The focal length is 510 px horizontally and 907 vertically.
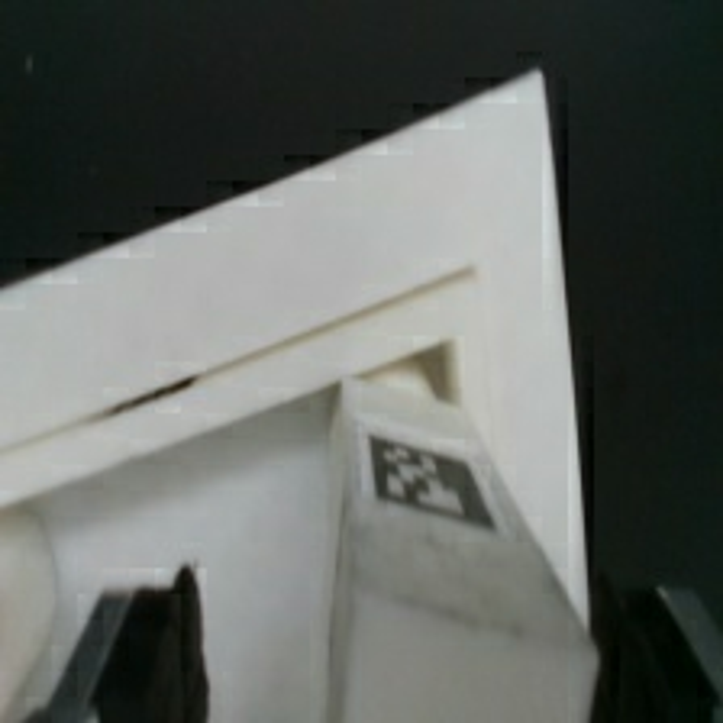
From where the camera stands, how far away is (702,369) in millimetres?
158

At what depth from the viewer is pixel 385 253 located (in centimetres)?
12.1

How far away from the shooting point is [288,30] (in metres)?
0.14

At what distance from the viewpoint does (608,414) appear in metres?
0.16

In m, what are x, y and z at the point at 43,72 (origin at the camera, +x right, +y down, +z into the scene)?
(-0.089, -0.044, 0.140)

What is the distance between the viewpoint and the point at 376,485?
7.1 cm

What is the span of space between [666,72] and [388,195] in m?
0.09

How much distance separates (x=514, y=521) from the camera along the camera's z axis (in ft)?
0.28

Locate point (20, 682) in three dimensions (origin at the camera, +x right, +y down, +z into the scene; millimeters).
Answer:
(-95, 50, 139)

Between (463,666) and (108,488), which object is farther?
(108,488)

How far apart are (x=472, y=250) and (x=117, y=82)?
10.0 cm

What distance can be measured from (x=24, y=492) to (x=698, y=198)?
189mm

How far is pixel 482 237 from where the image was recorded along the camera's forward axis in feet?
0.40

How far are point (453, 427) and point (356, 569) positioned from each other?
1.85 inches

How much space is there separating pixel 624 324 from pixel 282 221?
0.10 meters

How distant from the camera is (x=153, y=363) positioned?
121 mm

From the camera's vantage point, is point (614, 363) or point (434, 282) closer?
point (434, 282)

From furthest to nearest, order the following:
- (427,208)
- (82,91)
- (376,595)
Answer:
(82,91) → (427,208) → (376,595)

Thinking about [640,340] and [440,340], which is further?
[640,340]

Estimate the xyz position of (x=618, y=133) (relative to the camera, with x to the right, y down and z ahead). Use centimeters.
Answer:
(7.3, -3.6, 14.9)

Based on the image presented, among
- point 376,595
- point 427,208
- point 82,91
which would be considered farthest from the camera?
point 82,91

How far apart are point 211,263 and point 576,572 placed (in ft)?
0.33

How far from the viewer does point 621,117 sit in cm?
14.9
